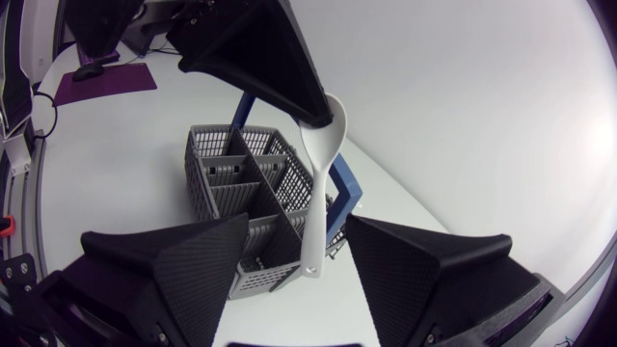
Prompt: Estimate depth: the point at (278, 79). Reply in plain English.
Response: The scene depth at the point at (278, 79) is 95 mm.

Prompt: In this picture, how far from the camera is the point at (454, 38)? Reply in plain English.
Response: From the viewpoint of this photo, the point at (454, 38) is 466 mm away.

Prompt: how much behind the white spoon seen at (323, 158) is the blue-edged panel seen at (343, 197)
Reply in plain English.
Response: Seen from the camera, the blue-edged panel seen at (343, 197) lies further off than the white spoon seen at (323, 158) by about 40 mm.

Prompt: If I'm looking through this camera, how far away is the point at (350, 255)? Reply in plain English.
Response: The point at (350, 255) sits 373 mm from the camera.

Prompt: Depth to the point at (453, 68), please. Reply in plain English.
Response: The distance from the camera to the point at (453, 68) is 503 mm.

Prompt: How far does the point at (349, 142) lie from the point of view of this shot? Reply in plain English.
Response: The range from the camera to the point at (349, 142) is 765 mm.

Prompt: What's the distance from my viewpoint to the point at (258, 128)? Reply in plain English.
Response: Looking through the camera, the point at (258, 128) is about 351 mm away.

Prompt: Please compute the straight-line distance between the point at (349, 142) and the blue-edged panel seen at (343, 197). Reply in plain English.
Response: Measured point to point, the point at (349, 142) and the blue-edged panel seen at (343, 197) are 627 mm apart.

